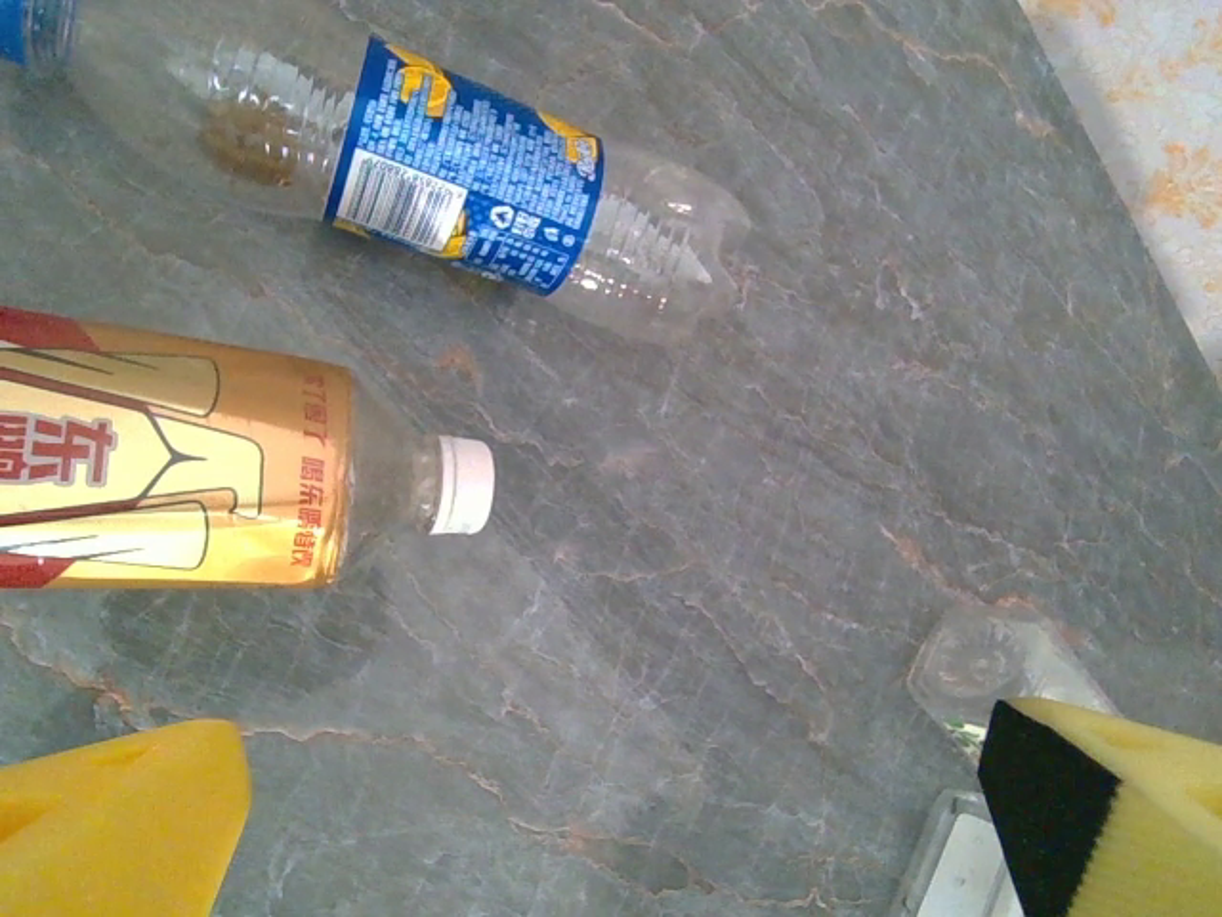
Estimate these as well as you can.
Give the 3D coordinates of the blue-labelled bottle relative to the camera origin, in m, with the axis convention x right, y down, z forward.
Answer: -0.092, -0.098, 0.206
